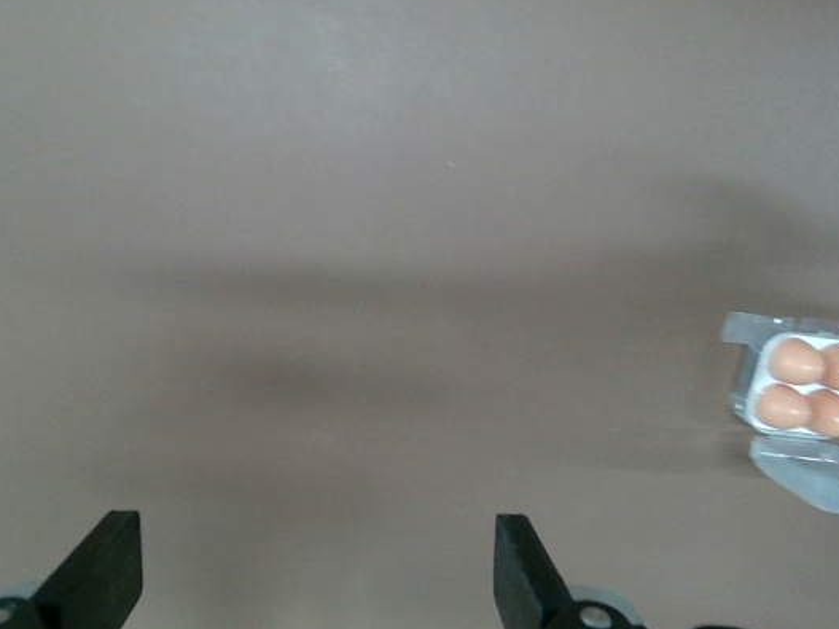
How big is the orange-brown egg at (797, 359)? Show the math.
Real size ≈ 4.0 cm
Endpoints: (790, 383), (804, 341)
Size in pixels = √((804 − 790)² + (383 − 341)²) = 44 px
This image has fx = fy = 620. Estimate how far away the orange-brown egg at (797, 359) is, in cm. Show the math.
Depth = focal length × real size ÷ size in pixels = 620 × 4.0 ÷ 44 = 56.4 cm
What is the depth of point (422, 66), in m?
0.521
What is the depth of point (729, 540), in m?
0.639
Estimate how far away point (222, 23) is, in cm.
50.6
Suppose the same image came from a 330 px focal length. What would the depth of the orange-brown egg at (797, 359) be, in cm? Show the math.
Depth = focal length × real size ÷ size in pixels = 330 × 4.0 ÷ 44 = 30.0 cm
